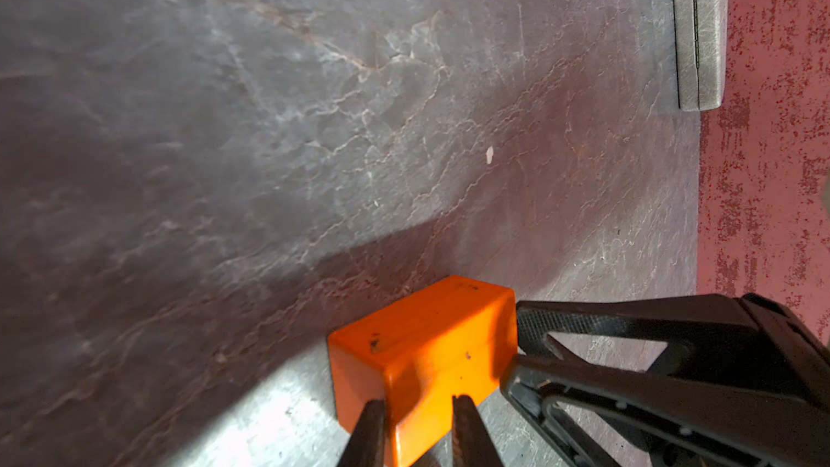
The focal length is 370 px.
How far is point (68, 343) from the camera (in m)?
0.073
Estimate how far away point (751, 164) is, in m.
0.483
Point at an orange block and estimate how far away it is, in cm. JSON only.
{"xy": [432, 349], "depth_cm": 10.5}
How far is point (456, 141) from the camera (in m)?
0.151
